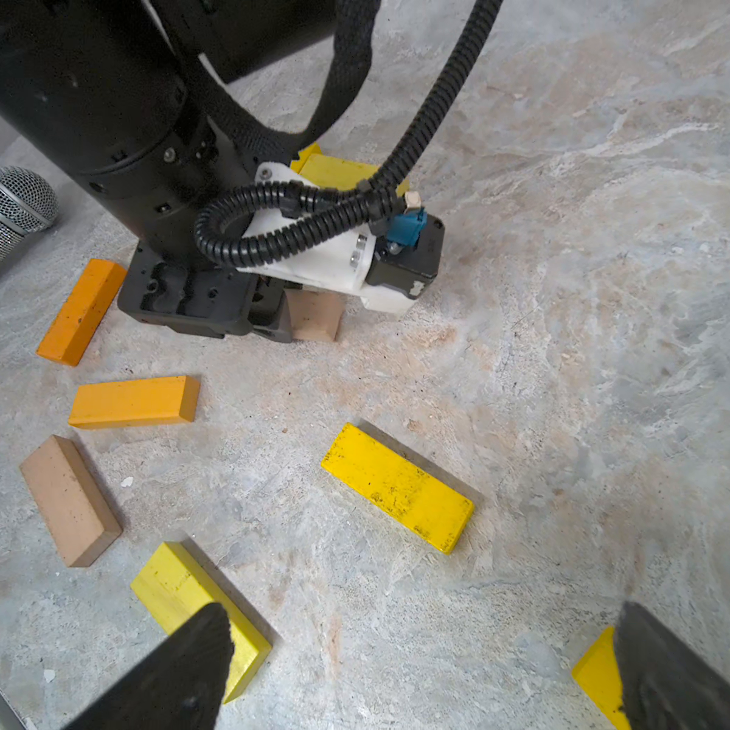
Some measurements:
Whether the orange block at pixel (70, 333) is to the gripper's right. No
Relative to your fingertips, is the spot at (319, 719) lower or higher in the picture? Lower
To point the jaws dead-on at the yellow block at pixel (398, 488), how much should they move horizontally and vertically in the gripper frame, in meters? Left 0.011 m / down 0.068 m
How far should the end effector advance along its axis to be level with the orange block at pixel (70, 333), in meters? 0.251 m
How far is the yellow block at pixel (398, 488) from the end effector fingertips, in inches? 5.6 in
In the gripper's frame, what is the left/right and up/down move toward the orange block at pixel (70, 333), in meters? Left 0.282 m / down 0.024 m
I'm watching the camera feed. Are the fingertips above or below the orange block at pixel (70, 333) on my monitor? Below
